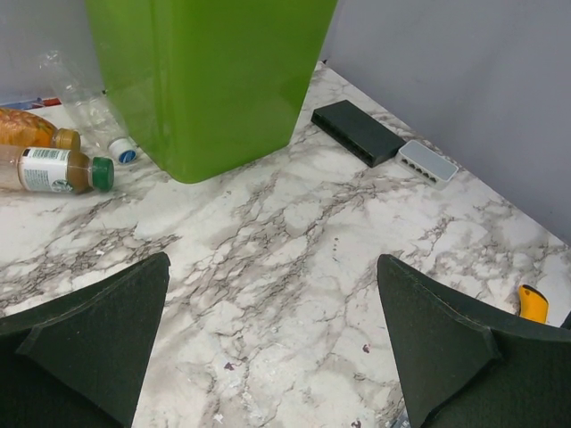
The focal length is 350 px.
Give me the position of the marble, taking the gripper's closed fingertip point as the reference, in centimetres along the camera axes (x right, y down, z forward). (-1.0, 11.0, 22.6)
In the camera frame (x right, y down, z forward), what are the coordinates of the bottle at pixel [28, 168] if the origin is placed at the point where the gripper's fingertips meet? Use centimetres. (-29.2, -7.6, 24.8)
